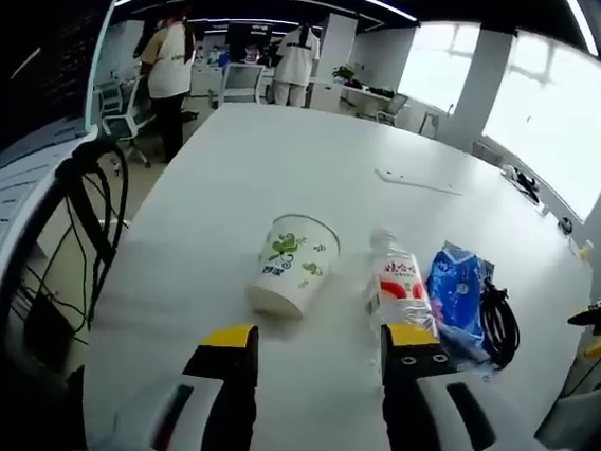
The tabletop at column 323, row 167 and the spot at pixel column 422, row 152: which is further from the camera?
Options: the tabletop at column 323, row 167 | the spot at pixel column 422, row 152
the spot at pixel column 422, row 152

Compute the depth of the spot at pixel column 301, row 332 in camera coordinates.
Options: 26.7 cm | 18.6 cm
18.6 cm

what depth is the spot at pixel column 287, row 94 at
Options: 236.0 cm | 62.8 cm | 121.8 cm
236.0 cm

Find out if the tipped paper cup at column 292, row 265 is farther than 8.5 cm from the camera
Options: No | Yes
Yes

Pick the farther one: the spot at pixel column 164, row 235 or the spot at pixel column 403, row 72.
Options: the spot at pixel column 164, row 235 | the spot at pixel column 403, row 72
the spot at pixel column 403, row 72

Judge whether the spot at pixel column 508, row 188 lies more than 40 cm away from the camera.
Options: No | Yes
Yes

